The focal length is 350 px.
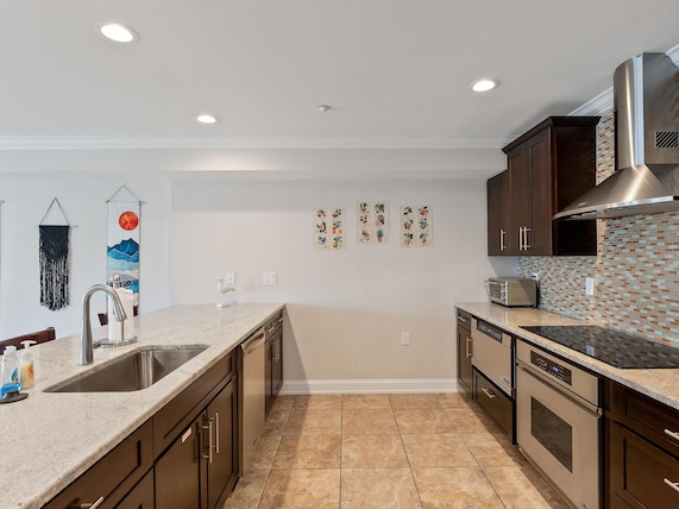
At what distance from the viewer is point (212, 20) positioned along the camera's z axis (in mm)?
1595

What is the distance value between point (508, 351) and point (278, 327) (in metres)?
2.01

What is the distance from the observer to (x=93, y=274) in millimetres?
3794

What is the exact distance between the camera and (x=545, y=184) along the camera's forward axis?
8.30ft

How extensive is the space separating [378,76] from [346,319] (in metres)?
2.32

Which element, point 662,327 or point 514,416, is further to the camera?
point 514,416

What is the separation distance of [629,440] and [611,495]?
29 cm

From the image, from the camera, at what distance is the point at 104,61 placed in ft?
6.34

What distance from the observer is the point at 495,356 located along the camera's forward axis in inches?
103

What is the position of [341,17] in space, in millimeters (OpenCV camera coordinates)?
(13, -1043, 1557)

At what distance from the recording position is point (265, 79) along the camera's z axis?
2102mm

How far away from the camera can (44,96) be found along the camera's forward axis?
2.35m

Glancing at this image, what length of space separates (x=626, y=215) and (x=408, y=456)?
2.11 metres

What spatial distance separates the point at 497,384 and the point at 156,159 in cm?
337

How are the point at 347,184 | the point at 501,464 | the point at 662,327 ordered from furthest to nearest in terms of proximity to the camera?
1. the point at 347,184
2. the point at 501,464
3. the point at 662,327

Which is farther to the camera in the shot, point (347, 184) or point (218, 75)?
point (347, 184)

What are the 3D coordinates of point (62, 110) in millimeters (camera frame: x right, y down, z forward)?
(-1955, -1021, 2562)

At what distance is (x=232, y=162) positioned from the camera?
317 cm

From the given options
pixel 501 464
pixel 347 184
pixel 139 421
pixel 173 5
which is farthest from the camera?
pixel 347 184

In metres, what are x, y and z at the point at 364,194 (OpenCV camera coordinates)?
(0.26, -0.61, 3.62)

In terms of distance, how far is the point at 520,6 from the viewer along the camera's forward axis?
1473mm

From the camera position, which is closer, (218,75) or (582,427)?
(582,427)

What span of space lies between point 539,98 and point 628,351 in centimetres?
165
